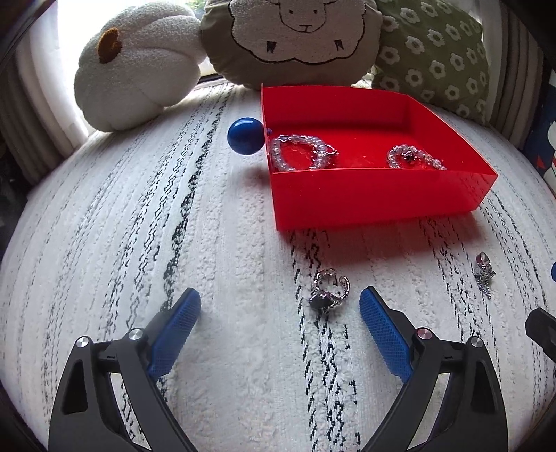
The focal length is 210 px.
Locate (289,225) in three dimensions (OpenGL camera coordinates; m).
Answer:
(0.008, 0.004, -0.140)

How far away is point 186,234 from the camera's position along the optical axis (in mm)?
156

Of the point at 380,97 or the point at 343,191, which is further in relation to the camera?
the point at 380,97

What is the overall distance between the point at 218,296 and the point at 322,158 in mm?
138

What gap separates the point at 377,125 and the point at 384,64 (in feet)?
0.81

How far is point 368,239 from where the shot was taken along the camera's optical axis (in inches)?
5.61

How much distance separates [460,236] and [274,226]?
16.3 cm

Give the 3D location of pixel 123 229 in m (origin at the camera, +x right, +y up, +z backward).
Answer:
(-0.146, 0.002, -0.166)

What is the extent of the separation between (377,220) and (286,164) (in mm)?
90

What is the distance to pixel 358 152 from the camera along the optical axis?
20.5 centimetres

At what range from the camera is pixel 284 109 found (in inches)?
9.04

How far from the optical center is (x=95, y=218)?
0.596 feet

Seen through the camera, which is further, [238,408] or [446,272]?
[446,272]

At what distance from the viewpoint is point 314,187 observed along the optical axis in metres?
0.11

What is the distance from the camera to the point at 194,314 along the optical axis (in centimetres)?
10.6

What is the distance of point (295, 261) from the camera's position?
0.14 meters

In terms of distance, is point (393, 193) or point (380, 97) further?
point (380, 97)

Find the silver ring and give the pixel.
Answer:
(328, 290)
